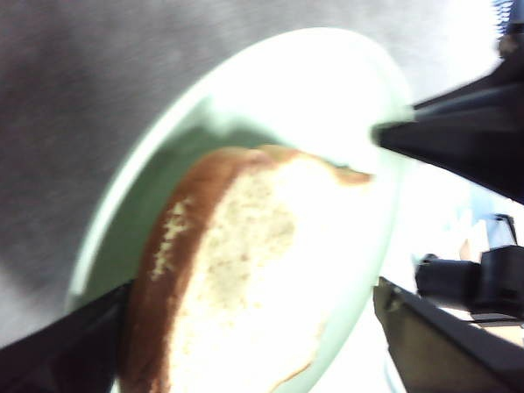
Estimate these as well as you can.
(1) How far off is the bread seen at (234, 290) from the fingertips in each gripper direction in centimetres?
Solution: left by 0.7 cm, up by 0.9 cm and back by 1.4 cm
(2) How far left or right should I steer the arm to line up with the plate seen at (321, 96) in centimetres?
Solution: right by 2.8 cm
(3) Along the line the hand is pointing, how far ahead of the fingertips does the plate seen at (321, 96) lie in centimetres?
Solution: 6.8 cm
